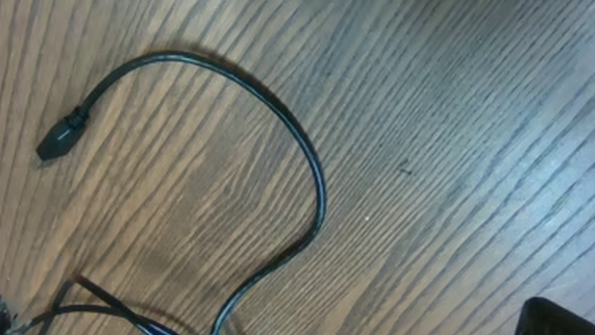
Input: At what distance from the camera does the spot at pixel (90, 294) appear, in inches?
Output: 13.0 inches
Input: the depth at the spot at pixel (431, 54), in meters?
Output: 0.224 meters
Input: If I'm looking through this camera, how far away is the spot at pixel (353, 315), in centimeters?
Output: 30.7 centimeters
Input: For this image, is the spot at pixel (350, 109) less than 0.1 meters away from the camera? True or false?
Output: false
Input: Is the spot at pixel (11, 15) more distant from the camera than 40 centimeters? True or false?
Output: false
